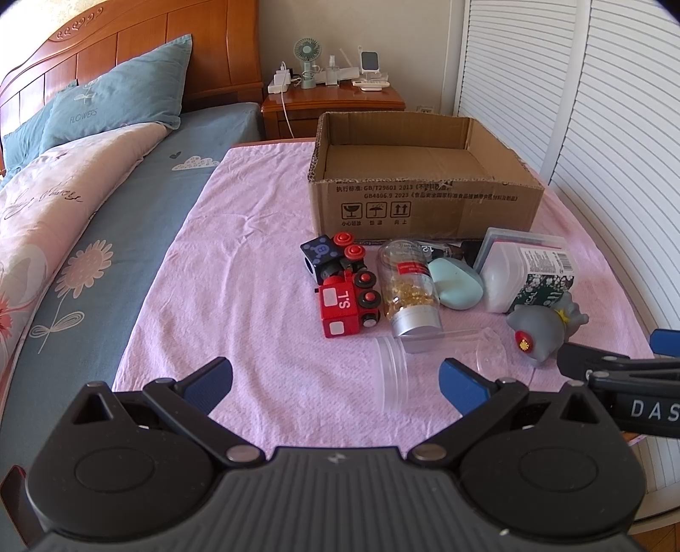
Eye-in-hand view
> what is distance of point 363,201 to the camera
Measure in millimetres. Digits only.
296
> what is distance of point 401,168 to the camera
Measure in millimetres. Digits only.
425
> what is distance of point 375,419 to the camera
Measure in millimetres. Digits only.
213
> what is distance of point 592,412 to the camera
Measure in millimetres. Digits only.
62
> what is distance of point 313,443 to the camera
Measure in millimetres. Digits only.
200
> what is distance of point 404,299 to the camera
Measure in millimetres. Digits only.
237
